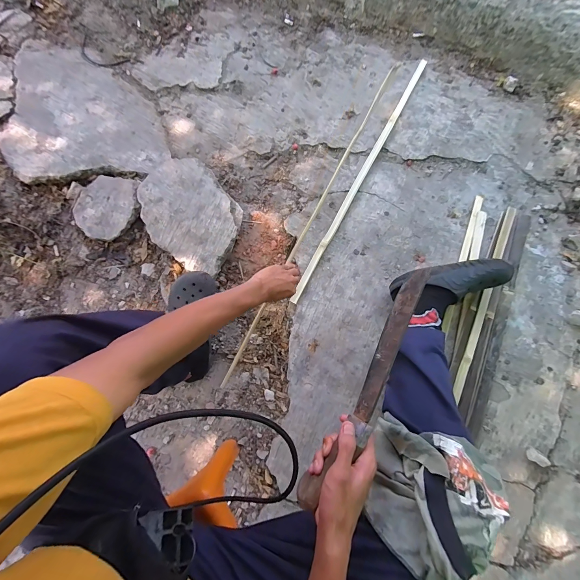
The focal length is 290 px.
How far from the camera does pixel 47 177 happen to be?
0.878 m

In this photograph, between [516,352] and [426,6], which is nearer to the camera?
[516,352]

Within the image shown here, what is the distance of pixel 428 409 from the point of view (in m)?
0.557

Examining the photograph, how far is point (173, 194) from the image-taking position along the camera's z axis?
84.2 cm

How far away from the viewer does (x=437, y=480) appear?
40.9 centimetres

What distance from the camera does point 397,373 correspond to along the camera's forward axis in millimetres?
649

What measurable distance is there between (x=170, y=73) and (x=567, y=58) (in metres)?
1.249

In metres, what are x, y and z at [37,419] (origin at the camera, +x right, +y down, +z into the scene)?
(-0.203, 0.104, 0.235)

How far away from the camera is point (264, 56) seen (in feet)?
3.280

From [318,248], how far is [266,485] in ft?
2.145

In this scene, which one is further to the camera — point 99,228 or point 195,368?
point 99,228

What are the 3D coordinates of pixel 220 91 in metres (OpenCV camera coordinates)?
(-0.230, -0.660, 0.975)

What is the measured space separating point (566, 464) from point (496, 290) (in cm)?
46.4

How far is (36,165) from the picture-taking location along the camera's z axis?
0.882 metres

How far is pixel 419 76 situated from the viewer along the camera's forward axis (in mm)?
949

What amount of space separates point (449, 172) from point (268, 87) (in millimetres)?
650

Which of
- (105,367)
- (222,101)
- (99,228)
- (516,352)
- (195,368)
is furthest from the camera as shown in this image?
(222,101)

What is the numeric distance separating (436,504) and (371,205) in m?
0.730

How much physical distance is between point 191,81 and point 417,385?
113.6 cm

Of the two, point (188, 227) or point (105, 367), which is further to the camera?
point (188, 227)

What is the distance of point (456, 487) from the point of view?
416mm

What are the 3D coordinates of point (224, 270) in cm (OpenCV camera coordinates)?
(-19.1, -5.8, 86.1)

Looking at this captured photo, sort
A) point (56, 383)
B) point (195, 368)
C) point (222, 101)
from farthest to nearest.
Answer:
point (222, 101) > point (195, 368) > point (56, 383)
